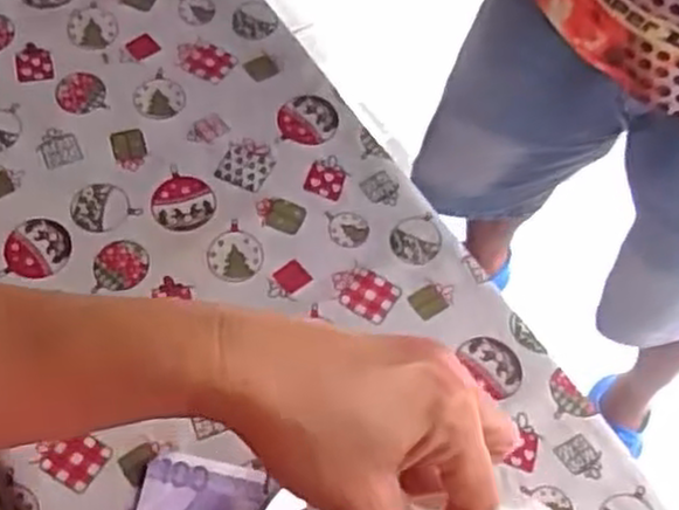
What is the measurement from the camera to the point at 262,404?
0.957 feet

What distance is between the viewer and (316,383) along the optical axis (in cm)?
29.8

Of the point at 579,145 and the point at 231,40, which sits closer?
the point at 231,40

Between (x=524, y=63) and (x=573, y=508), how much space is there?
1.635 ft

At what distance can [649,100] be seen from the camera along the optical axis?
785 millimetres

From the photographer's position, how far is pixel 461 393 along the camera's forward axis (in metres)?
0.309

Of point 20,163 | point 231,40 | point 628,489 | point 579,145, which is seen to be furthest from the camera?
point 579,145

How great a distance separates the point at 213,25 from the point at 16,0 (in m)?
0.143

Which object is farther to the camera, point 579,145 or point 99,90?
point 579,145

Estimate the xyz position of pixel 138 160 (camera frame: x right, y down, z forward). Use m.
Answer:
(-0.135, -0.063, 0.592)

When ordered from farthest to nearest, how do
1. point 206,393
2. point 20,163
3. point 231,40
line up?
point 231,40, point 20,163, point 206,393

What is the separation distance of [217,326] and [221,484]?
0.715 ft

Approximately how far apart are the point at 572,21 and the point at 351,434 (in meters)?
0.589

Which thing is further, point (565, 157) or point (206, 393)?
point (565, 157)

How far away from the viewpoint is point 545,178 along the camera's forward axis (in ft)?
3.392

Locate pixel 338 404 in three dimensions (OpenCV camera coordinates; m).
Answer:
(0.000, 0.051, 0.299)

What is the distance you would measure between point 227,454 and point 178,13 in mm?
338

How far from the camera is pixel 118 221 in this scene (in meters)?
0.568

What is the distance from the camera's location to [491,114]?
3.096 feet

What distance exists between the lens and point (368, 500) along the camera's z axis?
11.87 inches

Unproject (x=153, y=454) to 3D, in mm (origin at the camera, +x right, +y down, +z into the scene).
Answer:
(-106, 114, 492)

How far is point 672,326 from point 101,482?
28.39 inches

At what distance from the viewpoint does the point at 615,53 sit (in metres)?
0.771
